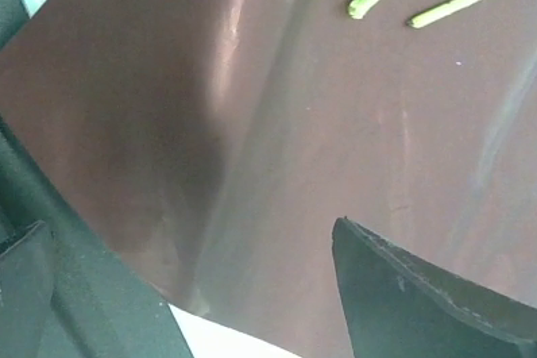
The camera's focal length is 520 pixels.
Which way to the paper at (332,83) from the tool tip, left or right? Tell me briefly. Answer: Right.
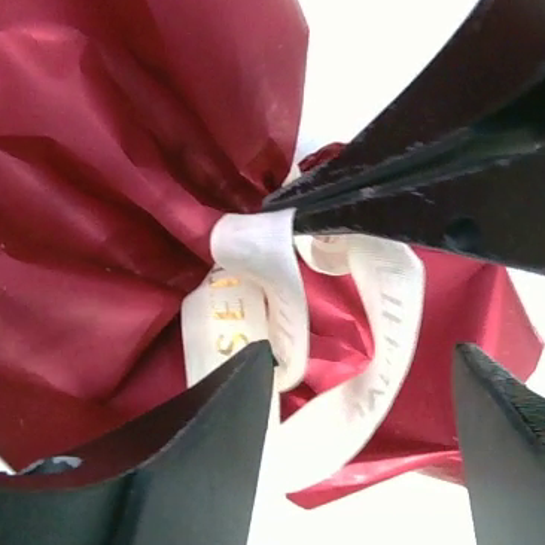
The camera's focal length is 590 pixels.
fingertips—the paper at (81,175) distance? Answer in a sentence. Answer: The paper at (81,175) is 9.9 cm away.
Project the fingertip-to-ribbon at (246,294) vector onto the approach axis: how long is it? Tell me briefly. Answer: 3.3 cm ahead.
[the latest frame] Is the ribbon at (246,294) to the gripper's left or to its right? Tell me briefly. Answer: left
